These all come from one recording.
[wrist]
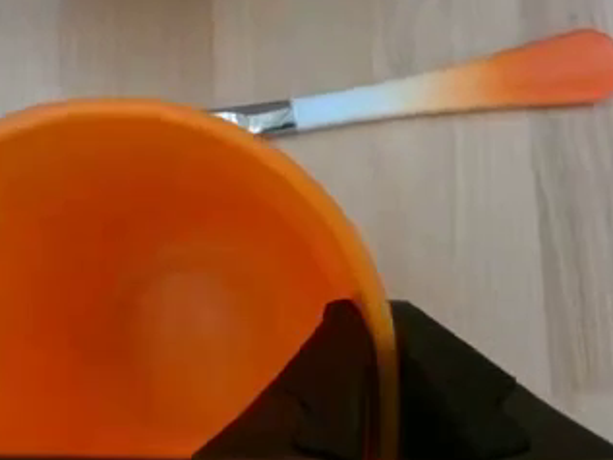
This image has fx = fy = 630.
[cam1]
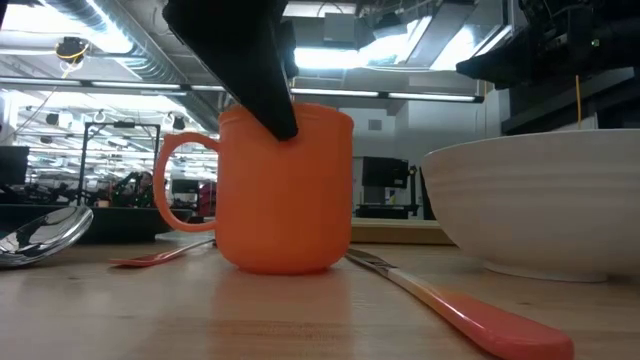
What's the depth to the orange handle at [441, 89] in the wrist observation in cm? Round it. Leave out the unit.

19

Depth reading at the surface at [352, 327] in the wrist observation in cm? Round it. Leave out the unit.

9

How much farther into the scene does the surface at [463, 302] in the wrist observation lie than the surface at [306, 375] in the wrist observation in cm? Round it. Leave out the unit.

10

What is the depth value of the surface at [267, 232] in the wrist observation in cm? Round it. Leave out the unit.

13

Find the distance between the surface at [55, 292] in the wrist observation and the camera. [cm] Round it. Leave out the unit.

13

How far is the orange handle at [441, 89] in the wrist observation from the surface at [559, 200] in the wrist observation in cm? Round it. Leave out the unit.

5

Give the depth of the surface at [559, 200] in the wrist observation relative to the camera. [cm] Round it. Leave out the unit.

19

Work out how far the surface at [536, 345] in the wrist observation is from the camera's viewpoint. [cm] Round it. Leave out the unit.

18

